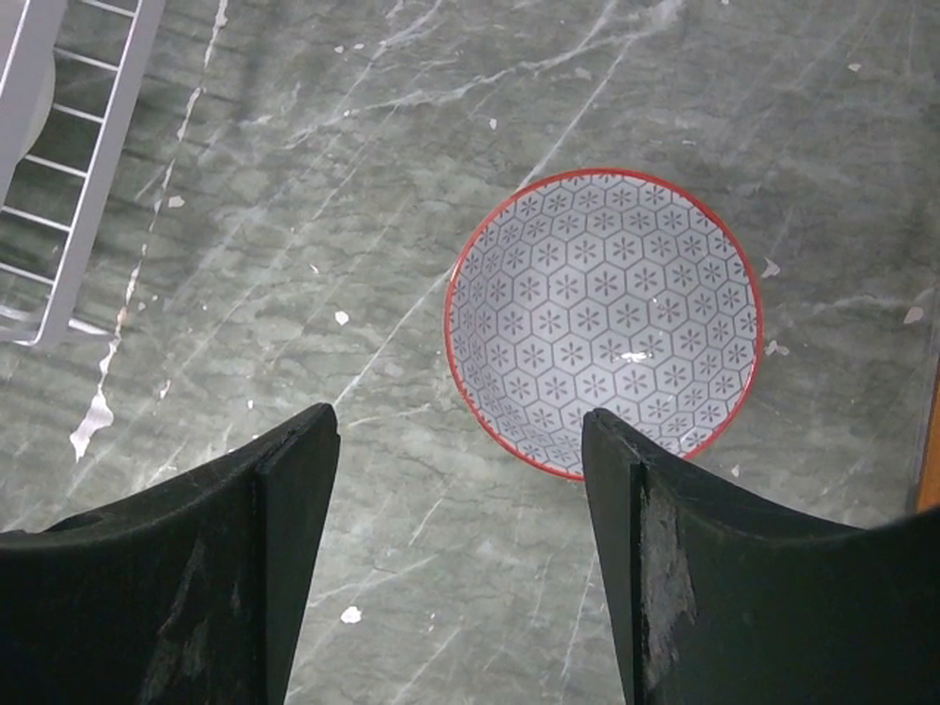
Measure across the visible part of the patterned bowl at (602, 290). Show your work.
Physical span: about 11.7 cm
Opposite edges: (446, 350), (754, 289)
Span in pixels = sqrt((754 - 446)^2 + (350 - 289)^2) = 314 px
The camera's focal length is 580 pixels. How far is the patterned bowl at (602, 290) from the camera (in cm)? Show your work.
Depth = focal length * physical span / span in pixels = 580 * 11.7 / 314 = 21.6 cm
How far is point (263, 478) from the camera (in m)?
0.099
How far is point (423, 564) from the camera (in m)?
0.307
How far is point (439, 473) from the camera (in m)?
0.307
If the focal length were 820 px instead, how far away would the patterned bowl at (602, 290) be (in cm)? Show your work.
Depth = focal length * physical span / span in pixels = 820 * 11.7 / 314 = 30.6 cm
